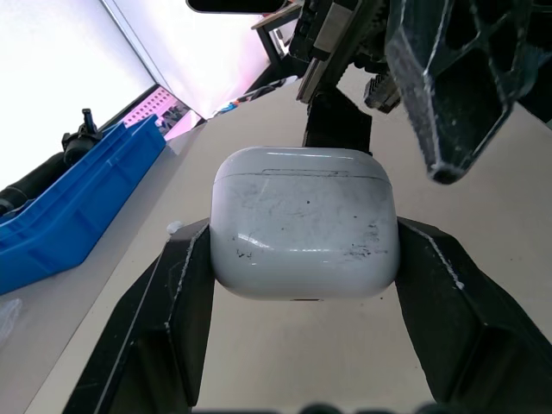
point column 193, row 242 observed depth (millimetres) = 82
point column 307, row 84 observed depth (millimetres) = 131
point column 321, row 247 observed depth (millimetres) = 82
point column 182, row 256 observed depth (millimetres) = 76
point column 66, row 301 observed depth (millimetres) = 342
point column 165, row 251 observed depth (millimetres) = 79
